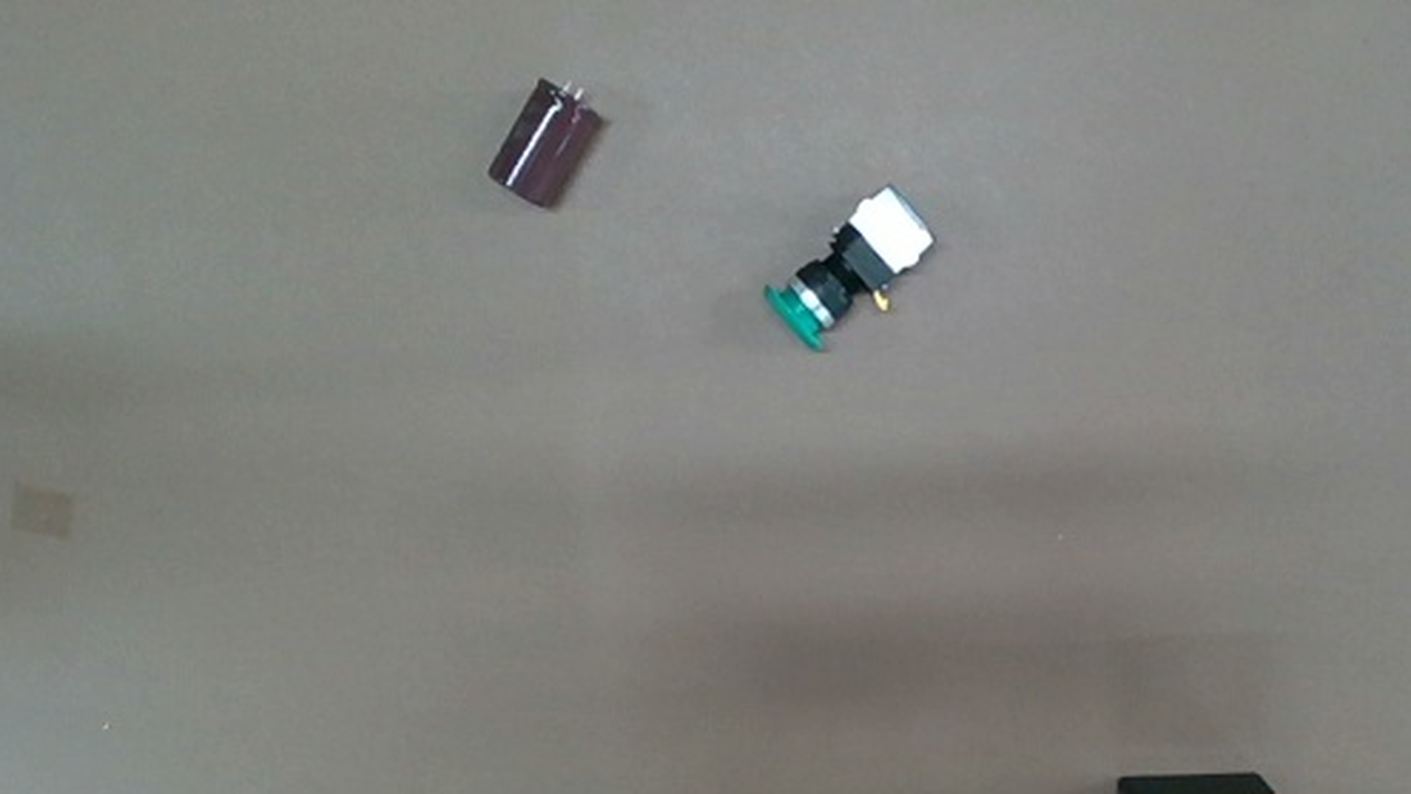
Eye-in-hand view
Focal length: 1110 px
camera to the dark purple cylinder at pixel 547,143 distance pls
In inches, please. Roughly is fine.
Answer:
20
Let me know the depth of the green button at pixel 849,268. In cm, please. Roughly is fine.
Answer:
51
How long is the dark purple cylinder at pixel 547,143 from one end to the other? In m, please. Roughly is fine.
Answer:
0.06
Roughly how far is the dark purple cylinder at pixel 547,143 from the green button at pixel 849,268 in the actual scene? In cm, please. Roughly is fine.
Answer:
15
